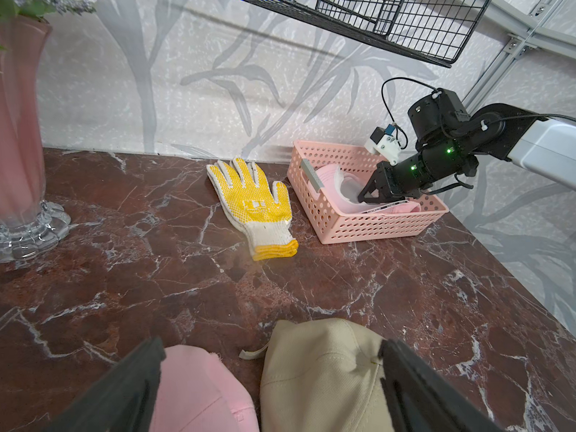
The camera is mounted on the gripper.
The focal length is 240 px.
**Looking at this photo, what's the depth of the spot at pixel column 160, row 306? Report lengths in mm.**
The spot at pixel column 160, row 306 sits about 283 mm away.

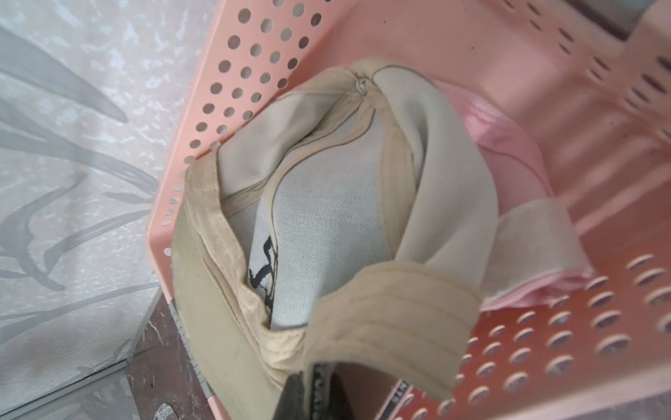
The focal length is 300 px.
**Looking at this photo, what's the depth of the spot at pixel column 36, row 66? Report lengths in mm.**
The spot at pixel column 36, row 66 sits about 184 mm away.

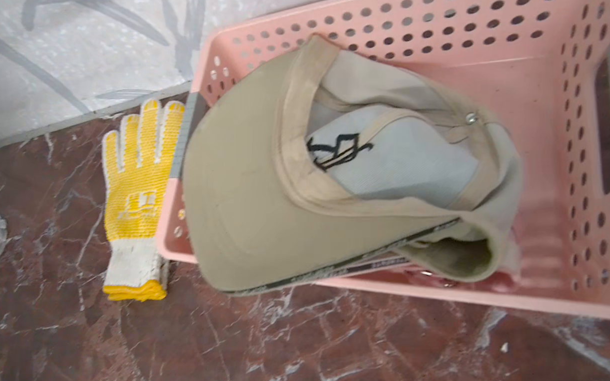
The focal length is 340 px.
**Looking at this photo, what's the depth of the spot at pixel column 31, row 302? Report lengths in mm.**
The spot at pixel column 31, row 302 sits about 386 mm away.

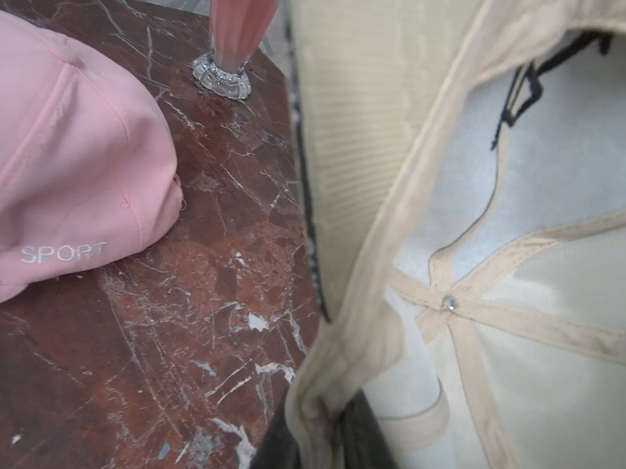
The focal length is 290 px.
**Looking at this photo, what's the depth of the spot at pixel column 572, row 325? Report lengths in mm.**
The spot at pixel column 572, row 325 sits about 152 mm away.

